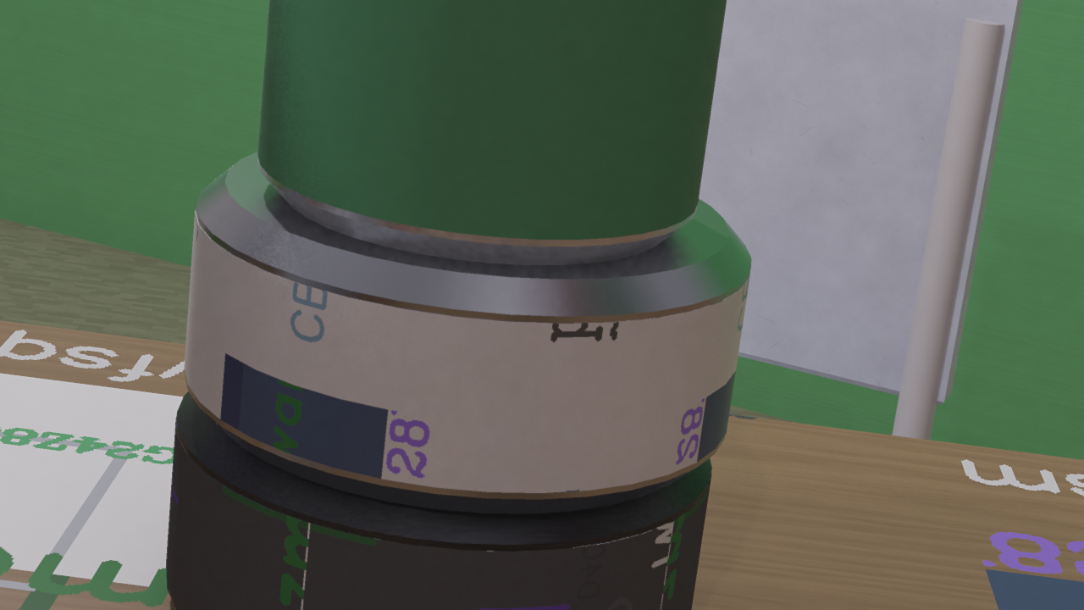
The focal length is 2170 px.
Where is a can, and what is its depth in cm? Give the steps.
Location: (460, 358)
Edges: (188, 313), (735, 372)
Size in pixels = sqrt((735 - 188)^2 + (372 - 313)^2) = 550 px
Real size: about 8.2 cm
Distance = focal length * real size / size in pixels = 2170 * 8.2 / 550 = 32.4 cm
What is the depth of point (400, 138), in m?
0.29
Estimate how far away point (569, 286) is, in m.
0.30
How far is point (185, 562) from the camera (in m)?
0.33
